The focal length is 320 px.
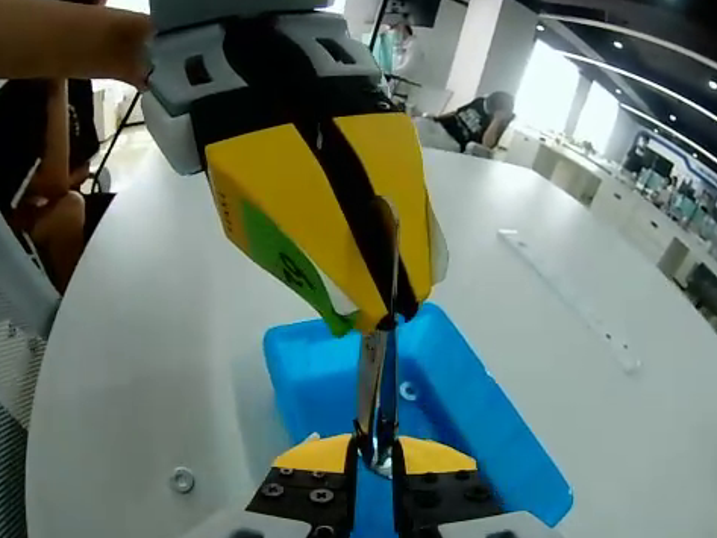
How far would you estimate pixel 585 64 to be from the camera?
340.4cm

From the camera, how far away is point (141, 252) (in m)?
0.285

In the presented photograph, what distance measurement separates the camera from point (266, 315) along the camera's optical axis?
0.825 feet

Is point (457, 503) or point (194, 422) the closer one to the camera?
point (457, 503)

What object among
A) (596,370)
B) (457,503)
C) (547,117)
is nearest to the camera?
(457,503)

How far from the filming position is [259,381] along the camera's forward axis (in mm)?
202

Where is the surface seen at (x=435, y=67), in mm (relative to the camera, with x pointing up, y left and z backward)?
(2634, -947, -3475)

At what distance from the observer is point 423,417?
0.197 meters

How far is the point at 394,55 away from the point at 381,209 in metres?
1.941

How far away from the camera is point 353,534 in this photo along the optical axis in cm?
12.8

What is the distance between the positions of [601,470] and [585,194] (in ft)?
9.540

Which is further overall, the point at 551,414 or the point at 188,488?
the point at 551,414

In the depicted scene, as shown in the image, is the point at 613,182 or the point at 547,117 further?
the point at 547,117

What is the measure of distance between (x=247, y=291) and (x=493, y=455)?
0.232 m

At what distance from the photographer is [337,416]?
18.9cm

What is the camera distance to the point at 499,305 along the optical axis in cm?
31.9

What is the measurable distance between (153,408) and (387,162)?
0.203m

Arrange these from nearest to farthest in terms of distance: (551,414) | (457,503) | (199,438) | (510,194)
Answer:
(457,503), (199,438), (551,414), (510,194)

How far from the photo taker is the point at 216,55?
7.7 centimetres

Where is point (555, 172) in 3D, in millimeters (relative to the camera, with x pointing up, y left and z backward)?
(962, -1841, -2530)

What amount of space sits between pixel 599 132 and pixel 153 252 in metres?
5.935

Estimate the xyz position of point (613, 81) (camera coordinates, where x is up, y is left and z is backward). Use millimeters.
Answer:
(3386, -4247, -3461)

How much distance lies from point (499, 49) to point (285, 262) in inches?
173.23
